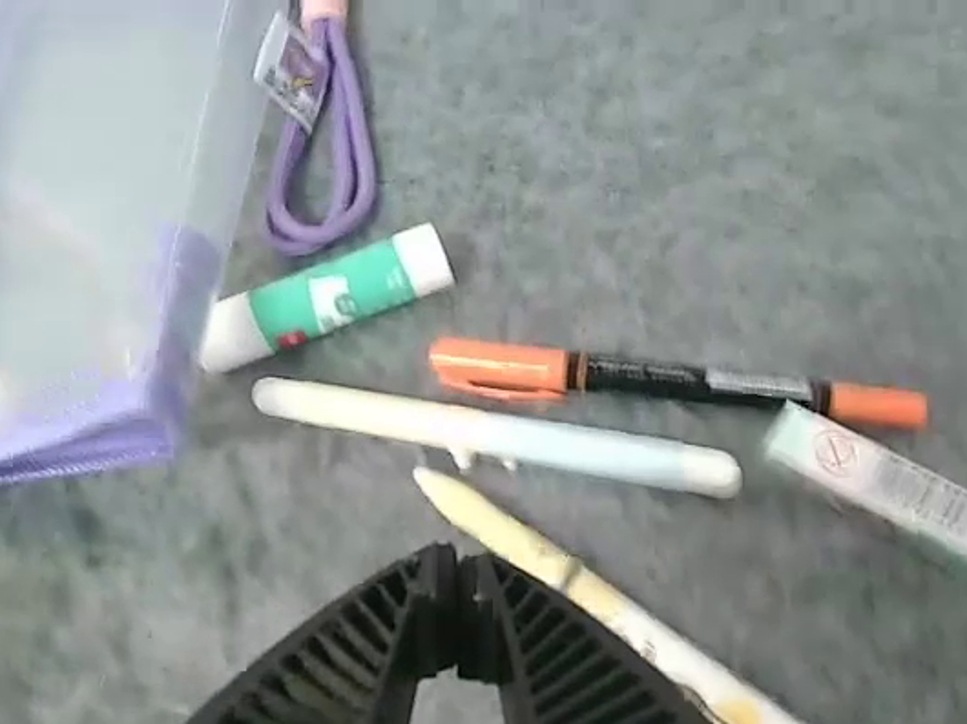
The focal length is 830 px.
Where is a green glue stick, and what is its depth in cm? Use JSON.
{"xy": [329, 298], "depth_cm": 24.5}
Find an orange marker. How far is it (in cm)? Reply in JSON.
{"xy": [674, 378], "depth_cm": 22.8}
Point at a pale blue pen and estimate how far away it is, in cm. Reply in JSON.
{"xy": [495, 440], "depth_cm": 22.9}
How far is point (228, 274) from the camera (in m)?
0.277
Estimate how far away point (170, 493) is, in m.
0.256
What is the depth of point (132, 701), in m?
0.237
